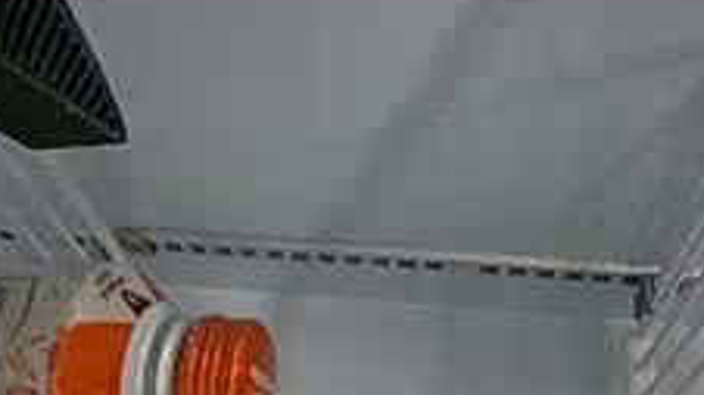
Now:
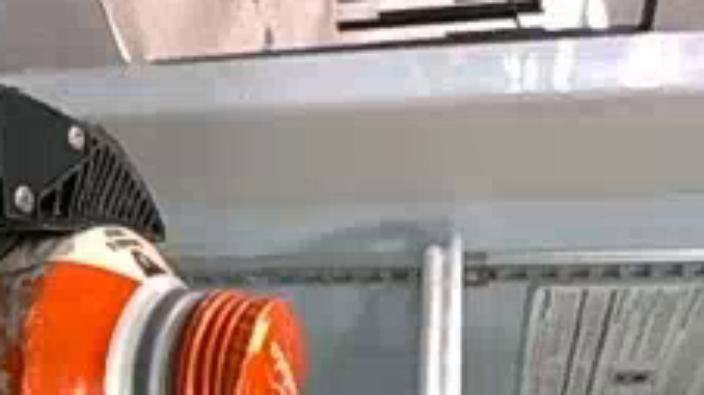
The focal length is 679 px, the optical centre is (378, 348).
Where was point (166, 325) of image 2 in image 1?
moved
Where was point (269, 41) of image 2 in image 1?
out of view
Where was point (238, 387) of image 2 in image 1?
moved
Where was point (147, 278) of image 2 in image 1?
moved
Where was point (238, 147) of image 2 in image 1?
out of view
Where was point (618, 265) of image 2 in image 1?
out of view
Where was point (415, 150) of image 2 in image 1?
out of view
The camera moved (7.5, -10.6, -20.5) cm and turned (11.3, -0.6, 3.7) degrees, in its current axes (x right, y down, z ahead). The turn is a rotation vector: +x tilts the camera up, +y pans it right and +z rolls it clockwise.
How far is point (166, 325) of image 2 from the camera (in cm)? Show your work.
In image 1: it moved, so can't triangulate
Estimated depth ≈ 15.0 cm
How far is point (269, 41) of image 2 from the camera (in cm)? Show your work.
In image 1: out of view, so can't triangulate
Estimated depth ≈ 181.3 cm
